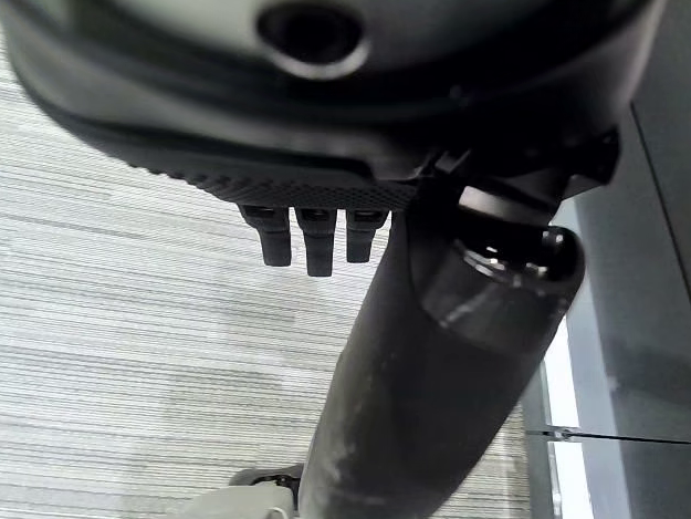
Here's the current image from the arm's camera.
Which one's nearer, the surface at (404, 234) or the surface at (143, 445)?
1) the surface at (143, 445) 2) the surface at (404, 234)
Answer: 2) the surface at (404, 234)
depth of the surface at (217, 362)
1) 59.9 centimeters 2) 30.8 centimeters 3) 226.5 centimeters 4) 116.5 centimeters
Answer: 1) 59.9 centimeters
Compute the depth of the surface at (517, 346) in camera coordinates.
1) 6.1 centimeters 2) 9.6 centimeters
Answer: 1) 6.1 centimeters
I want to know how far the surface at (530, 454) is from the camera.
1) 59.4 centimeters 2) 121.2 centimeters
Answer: 1) 59.4 centimeters
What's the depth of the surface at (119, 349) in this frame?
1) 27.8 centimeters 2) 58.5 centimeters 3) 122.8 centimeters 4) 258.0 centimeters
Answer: 2) 58.5 centimeters
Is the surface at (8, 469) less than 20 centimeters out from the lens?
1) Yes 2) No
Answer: 2) No
